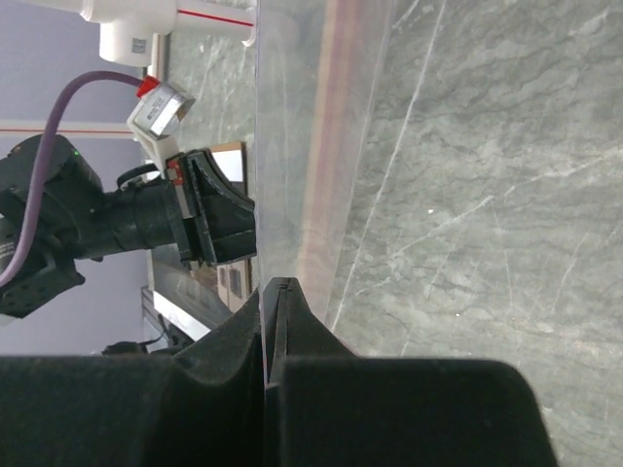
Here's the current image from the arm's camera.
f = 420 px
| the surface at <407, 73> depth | 0.304 meters |
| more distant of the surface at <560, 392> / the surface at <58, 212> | The surface at <58, 212> |
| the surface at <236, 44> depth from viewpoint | 0.497 meters |
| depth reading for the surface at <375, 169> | 0.339 meters |
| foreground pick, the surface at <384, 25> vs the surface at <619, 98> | The surface at <619, 98> |
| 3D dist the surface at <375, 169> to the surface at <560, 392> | 0.193 meters |
